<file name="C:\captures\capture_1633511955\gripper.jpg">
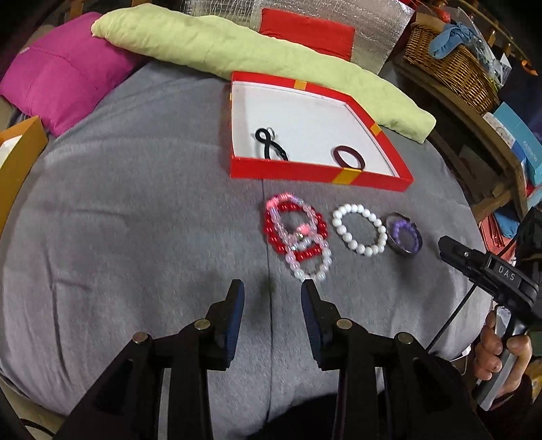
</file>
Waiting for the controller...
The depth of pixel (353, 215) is 220 mm.
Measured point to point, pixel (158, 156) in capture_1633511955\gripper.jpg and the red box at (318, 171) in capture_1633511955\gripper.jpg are 180 mm apart.
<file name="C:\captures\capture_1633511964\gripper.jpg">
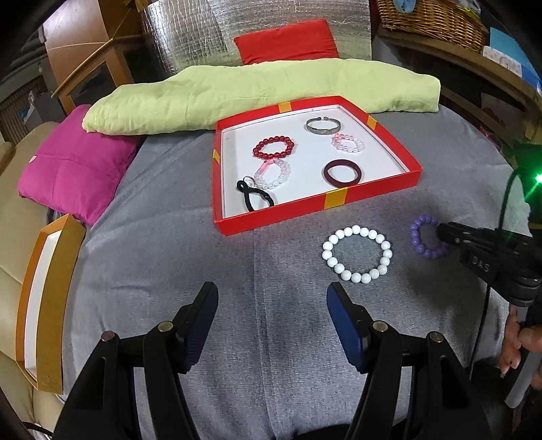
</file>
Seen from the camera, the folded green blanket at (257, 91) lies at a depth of 337 mm.
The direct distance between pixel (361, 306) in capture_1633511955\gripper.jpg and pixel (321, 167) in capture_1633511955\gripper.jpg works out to 148 mm.
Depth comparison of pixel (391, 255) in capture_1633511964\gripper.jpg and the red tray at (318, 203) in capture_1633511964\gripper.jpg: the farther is the red tray at (318, 203) in capture_1633511964\gripper.jpg.
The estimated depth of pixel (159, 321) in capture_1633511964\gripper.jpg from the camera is 186 mm.
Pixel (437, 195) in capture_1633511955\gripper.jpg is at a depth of 333 mm.
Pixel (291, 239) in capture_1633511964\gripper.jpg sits 216 mm from the camera.
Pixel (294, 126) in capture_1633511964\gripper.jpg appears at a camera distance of 342 mm.
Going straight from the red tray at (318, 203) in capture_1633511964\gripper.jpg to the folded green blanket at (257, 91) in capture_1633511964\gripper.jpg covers 281 mm.
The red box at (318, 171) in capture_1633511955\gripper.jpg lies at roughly 216 mm from the camera.
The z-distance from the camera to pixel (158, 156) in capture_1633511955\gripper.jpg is 195 mm.
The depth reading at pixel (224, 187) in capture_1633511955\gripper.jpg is 196 mm.
